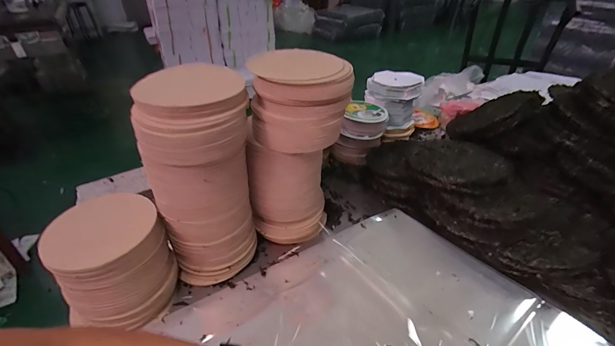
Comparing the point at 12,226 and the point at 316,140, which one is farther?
the point at 12,226

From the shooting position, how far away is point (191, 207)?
19.00 inches

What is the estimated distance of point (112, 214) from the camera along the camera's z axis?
498 mm

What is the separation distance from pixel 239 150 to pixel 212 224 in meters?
0.13

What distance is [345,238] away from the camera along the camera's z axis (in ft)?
2.08

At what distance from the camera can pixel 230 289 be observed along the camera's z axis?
54.5cm

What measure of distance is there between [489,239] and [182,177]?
1.784ft

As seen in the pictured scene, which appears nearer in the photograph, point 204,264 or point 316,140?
point 316,140

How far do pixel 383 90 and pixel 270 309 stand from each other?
696 millimetres

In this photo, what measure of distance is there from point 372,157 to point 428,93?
118.0 centimetres

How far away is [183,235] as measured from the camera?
0.52m

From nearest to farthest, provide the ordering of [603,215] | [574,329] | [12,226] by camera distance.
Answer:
[574,329] → [603,215] → [12,226]

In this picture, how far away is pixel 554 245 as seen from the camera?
556 millimetres

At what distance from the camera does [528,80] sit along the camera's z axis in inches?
57.73

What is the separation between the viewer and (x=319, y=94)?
465 mm

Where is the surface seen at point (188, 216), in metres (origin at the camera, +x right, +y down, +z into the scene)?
(-0.190, 0.068, 0.492)

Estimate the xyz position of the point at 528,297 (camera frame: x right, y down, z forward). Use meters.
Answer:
(0.393, 0.221, 0.548)

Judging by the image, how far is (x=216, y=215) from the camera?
19.69 inches

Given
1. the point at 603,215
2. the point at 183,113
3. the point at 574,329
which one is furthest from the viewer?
the point at 603,215

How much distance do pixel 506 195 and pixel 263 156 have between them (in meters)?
0.48

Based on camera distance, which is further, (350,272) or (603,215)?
(603,215)

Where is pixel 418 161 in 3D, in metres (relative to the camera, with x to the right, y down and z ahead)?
(0.239, -0.024, 0.666)

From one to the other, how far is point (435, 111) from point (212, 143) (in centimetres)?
104.6
